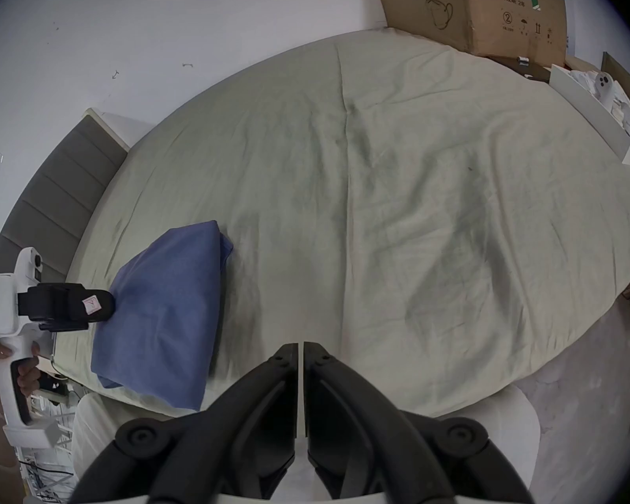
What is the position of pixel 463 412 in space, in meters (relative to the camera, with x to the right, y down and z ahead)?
(0.111, 0.115, 0.112)

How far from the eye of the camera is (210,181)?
0.317 meters

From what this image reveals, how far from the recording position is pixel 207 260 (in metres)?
0.202

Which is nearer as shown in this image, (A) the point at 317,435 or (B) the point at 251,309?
(A) the point at 317,435

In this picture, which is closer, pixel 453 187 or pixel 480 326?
pixel 480 326

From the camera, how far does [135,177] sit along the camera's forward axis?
1.689ft

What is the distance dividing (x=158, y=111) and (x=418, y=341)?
134.4 cm

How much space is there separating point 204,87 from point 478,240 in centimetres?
119.2

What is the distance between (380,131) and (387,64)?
0.292m

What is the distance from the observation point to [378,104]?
0.283 meters

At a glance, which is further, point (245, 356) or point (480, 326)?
point (245, 356)

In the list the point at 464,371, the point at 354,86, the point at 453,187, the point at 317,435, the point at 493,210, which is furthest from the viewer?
the point at 354,86

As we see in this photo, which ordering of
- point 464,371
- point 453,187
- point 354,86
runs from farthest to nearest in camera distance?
1. point 354,86
2. point 453,187
3. point 464,371

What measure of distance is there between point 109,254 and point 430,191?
0.588m

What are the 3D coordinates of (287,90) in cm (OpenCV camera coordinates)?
(-5.5, -36.2, 41.4)

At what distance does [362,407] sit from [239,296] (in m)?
0.169

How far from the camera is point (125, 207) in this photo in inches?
16.88

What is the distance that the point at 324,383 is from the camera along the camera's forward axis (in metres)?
0.074

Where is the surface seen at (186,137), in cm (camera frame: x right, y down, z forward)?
(-34.2, -31.2, 48.5)

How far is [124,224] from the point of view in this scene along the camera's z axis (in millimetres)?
383

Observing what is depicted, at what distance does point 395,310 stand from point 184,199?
34.3 cm

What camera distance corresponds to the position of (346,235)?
0.198 metres

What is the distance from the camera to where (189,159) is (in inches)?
15.59
